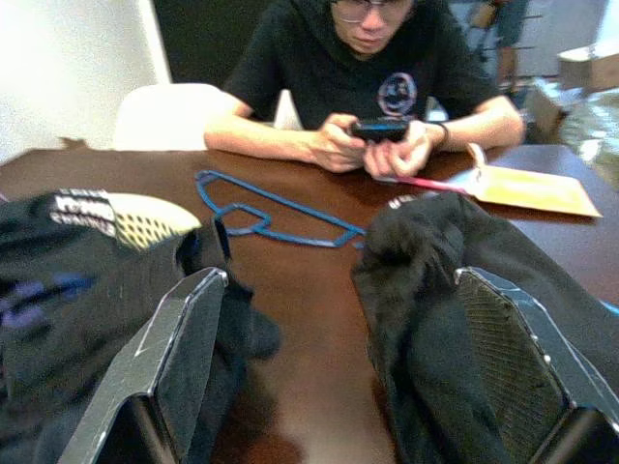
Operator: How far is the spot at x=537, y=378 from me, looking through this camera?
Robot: 2.8 in
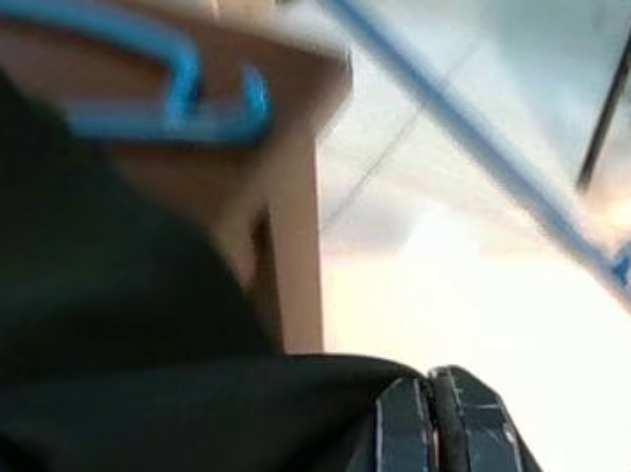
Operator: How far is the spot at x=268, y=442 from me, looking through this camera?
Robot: 3.8 in
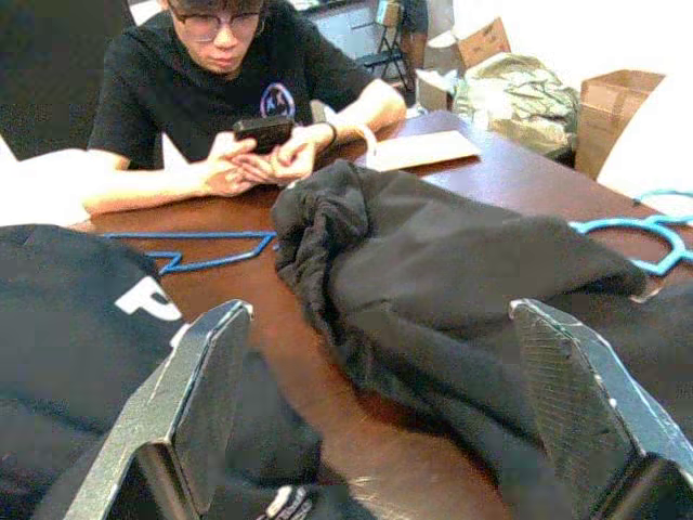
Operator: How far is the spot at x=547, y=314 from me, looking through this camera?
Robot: 3.8 in
